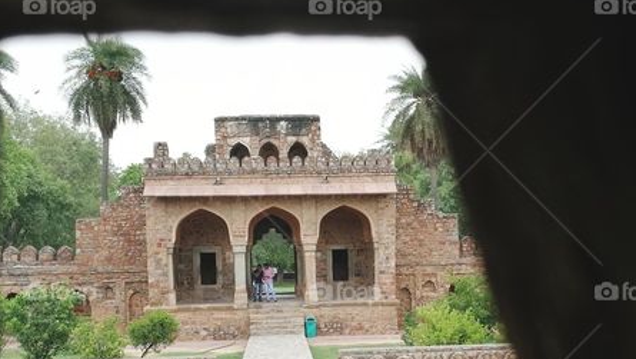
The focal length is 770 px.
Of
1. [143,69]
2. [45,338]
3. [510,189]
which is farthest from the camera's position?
[143,69]

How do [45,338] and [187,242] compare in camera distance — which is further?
[187,242]

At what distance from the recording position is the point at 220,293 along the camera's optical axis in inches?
1110

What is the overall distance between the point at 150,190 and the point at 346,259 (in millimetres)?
7754

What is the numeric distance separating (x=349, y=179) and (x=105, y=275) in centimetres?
920

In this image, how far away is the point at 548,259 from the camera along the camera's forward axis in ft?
11.0

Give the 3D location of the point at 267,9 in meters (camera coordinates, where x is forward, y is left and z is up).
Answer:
(3.54, 0.22, 0.75)

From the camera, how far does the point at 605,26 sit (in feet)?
8.98

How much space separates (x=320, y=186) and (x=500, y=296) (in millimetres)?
21895

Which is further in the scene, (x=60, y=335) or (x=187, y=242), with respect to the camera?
(x=187, y=242)

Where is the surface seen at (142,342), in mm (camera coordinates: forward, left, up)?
(19448, 4513, -4191)

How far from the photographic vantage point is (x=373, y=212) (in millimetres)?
26169

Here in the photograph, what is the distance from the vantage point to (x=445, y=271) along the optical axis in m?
27.2

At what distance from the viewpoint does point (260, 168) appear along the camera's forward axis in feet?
84.9

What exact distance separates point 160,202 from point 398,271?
8.55m

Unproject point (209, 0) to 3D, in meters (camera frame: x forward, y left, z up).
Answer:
(3.44, 0.47, 0.77)

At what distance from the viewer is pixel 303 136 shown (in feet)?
94.6

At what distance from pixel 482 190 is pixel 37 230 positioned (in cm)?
3775

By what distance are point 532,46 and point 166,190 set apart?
2284cm

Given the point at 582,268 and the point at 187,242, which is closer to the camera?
the point at 582,268

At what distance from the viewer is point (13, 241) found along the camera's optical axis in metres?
38.6

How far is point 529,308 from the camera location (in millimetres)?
3592

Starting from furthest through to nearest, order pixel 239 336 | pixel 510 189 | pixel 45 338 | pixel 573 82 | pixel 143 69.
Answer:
pixel 143 69 > pixel 239 336 > pixel 45 338 > pixel 510 189 > pixel 573 82
